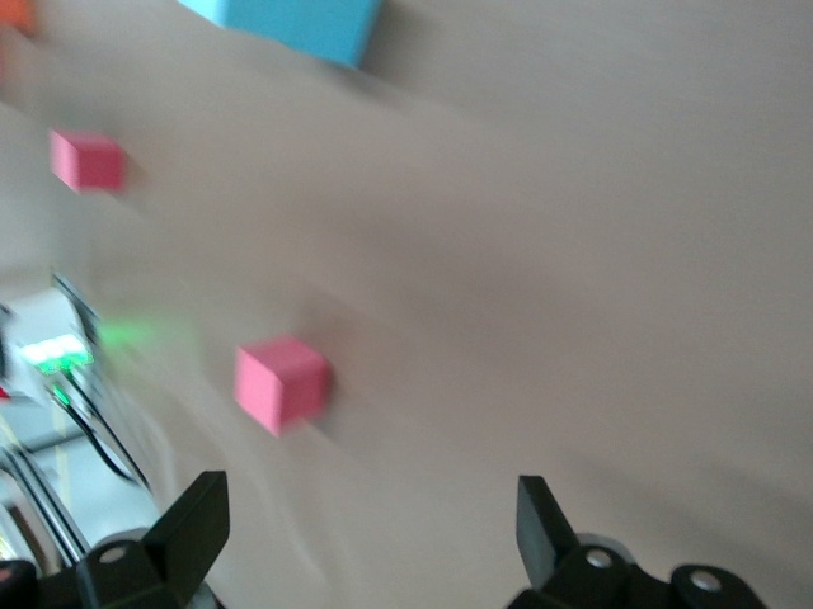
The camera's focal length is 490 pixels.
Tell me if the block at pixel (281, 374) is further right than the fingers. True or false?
false
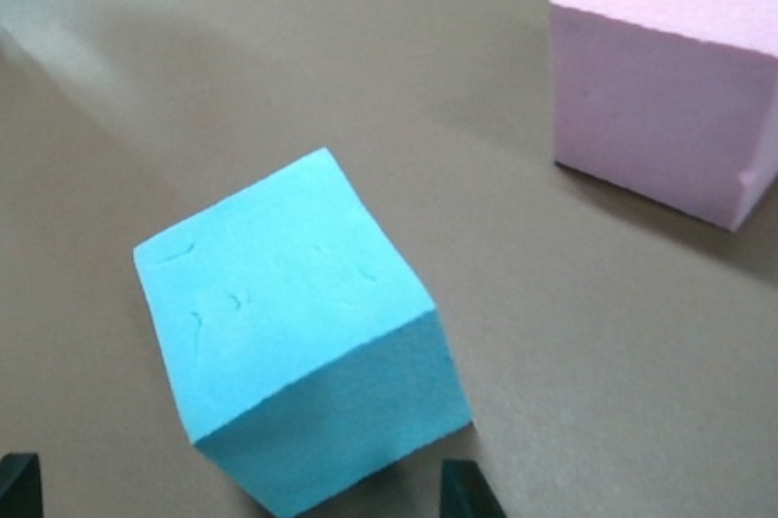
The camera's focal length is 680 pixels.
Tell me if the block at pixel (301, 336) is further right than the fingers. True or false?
true
